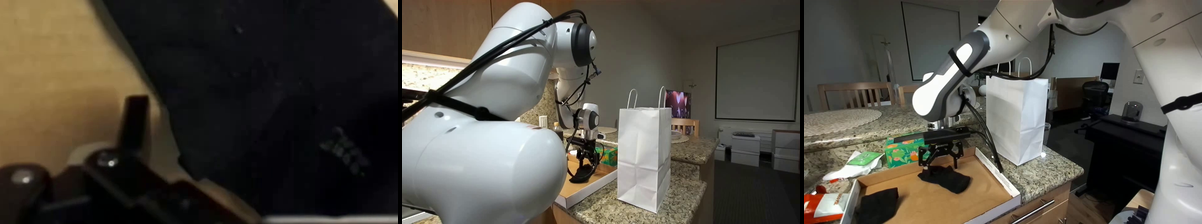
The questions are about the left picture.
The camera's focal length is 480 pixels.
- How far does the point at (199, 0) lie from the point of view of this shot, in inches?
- About 6 in.
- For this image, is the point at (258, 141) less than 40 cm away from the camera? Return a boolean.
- true
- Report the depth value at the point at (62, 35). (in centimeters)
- Maybe 16 cm.
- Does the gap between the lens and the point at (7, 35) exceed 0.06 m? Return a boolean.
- true
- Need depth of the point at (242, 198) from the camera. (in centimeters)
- Close to 18 cm.
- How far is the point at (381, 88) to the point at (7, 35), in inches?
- I'd say 5 in.
